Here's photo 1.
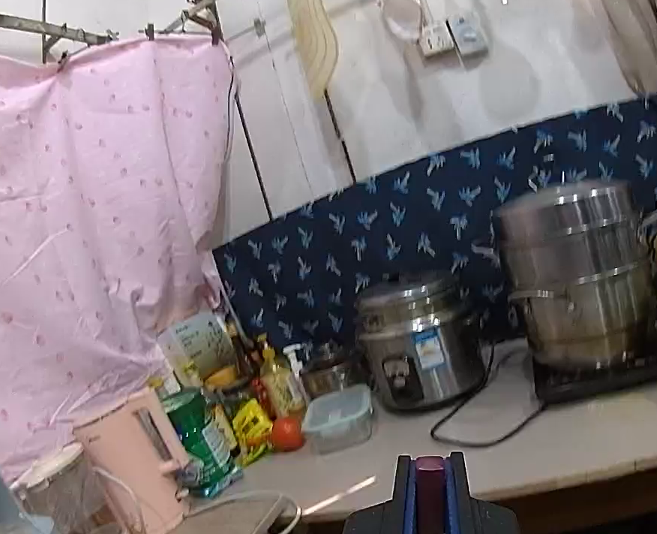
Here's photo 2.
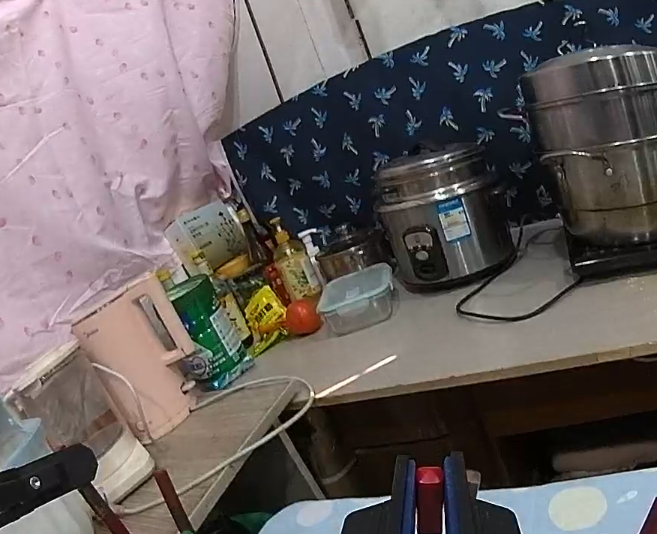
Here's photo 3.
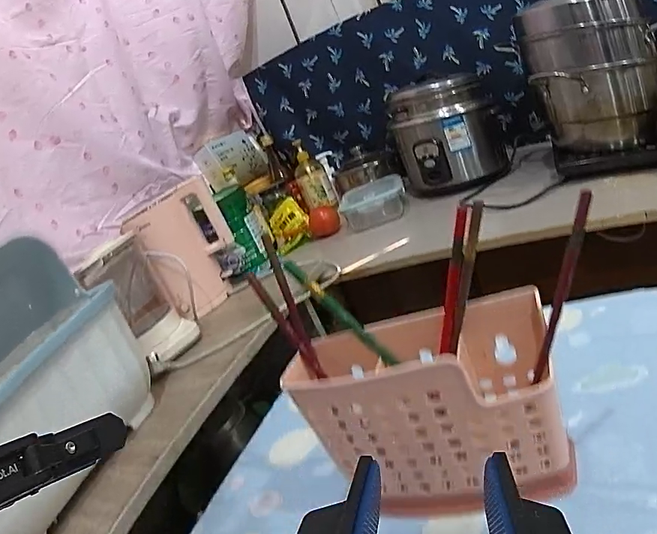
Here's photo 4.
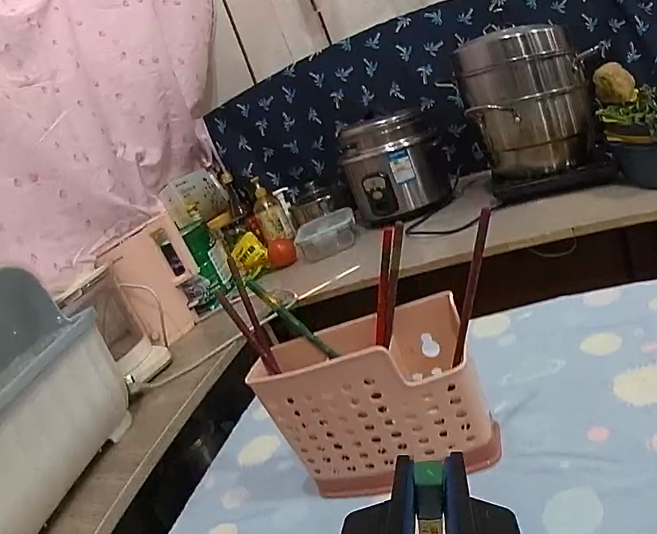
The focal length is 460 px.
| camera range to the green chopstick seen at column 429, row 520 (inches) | 4.1 |
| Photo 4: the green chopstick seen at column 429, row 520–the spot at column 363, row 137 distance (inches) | 41.5 |
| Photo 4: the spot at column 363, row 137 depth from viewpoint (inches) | 42.8 |
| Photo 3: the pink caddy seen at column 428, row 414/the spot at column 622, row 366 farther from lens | spot at column 622, row 366 |
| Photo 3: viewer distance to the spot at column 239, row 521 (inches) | 16.6 |
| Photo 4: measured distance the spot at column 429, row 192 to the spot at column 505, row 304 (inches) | 13.7 |
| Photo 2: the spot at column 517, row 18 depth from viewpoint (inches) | 34.7 |
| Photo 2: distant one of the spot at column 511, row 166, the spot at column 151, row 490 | spot at column 511, row 166 |
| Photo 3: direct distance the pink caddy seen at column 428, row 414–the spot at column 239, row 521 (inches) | 10.5 |
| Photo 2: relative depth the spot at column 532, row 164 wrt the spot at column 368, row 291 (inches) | 6.3 |
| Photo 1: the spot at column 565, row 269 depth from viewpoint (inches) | 27.3 |
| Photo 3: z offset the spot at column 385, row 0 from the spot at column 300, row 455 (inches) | 29.4 |
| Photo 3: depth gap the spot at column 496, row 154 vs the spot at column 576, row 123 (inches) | 8.4 |
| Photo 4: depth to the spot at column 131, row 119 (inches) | 47.3 |
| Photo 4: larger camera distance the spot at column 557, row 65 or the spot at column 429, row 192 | spot at column 429, row 192 |
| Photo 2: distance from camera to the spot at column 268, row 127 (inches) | 48.5 |
